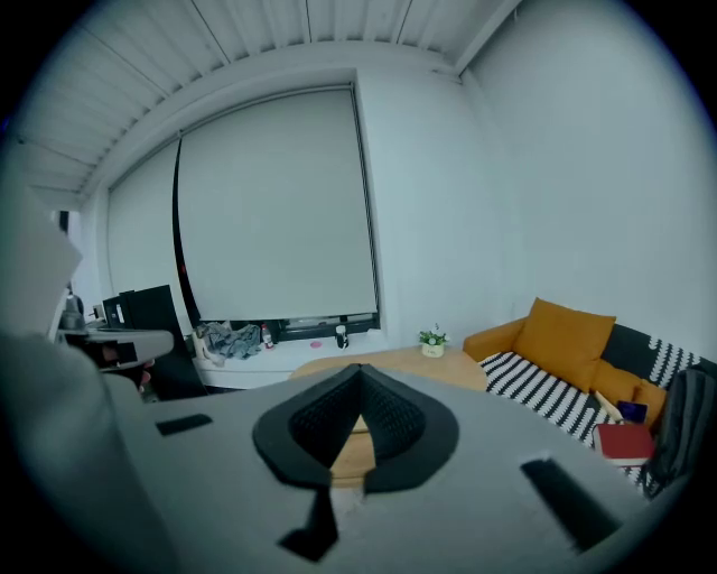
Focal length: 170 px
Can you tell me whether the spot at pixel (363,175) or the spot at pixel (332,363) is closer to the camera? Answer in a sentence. The spot at pixel (332,363) is the nearer one.
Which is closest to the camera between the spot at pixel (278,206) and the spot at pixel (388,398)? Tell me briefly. The spot at pixel (388,398), it seems.
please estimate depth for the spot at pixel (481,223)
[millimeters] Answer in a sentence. The camera is 1052 millimetres from the spot at pixel (481,223).
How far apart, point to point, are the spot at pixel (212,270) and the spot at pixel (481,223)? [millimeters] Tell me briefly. Roughly 2196 millimetres.
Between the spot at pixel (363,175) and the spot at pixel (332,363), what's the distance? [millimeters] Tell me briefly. Somewhere around 1288 millimetres.
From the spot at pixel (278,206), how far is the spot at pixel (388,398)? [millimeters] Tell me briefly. ~1364 millimetres
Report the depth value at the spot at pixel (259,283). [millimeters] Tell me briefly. 1208 millimetres.
